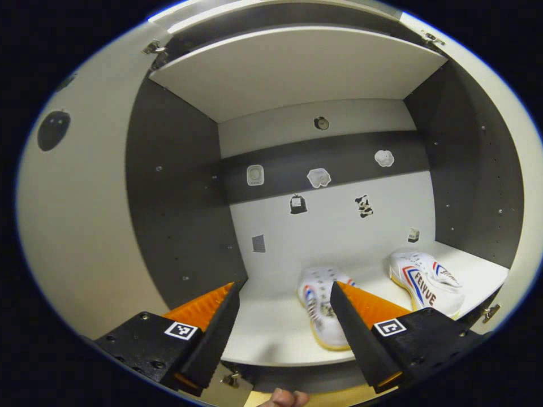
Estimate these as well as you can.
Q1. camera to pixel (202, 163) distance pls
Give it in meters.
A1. Around 0.29 m.

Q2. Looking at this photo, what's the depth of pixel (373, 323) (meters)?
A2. 0.07 m.

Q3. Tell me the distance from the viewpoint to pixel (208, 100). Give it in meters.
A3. Close to 0.26 m.

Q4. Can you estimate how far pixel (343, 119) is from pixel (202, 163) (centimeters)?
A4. Just about 28 cm.

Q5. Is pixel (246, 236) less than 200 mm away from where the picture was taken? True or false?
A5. false

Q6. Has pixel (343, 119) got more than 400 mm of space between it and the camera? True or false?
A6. false

